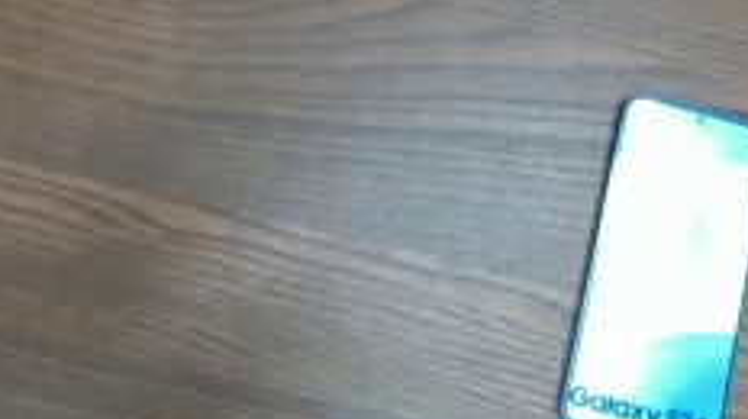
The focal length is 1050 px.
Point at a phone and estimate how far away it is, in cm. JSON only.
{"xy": [669, 275], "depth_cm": 48.9}
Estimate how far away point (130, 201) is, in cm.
47.1
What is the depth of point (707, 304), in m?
0.489
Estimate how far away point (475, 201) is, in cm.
49.2
